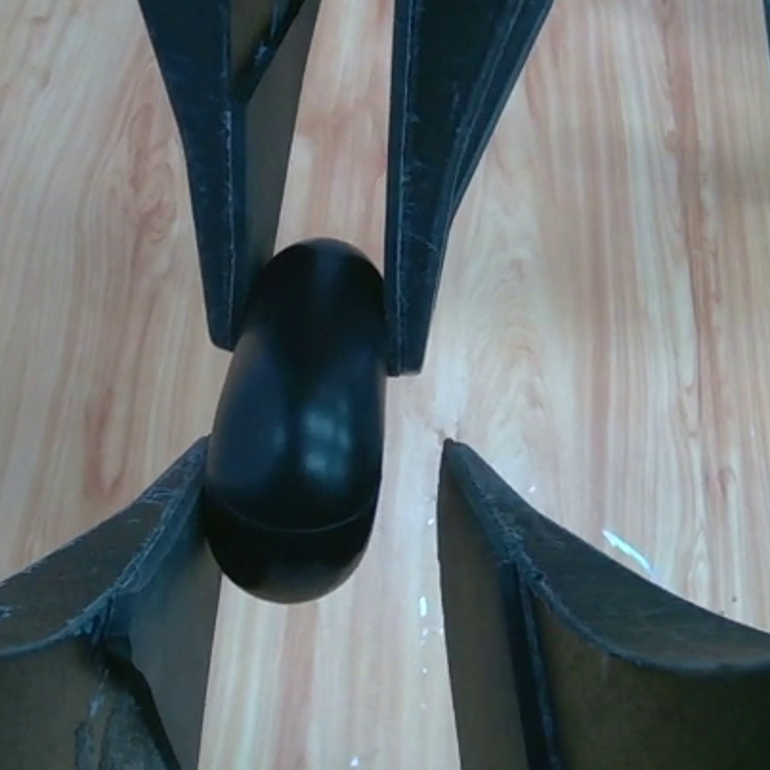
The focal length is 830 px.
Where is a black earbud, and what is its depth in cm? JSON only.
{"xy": [295, 440], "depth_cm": 10.8}
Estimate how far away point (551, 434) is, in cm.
41.1
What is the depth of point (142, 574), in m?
0.088
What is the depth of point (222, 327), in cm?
13.5
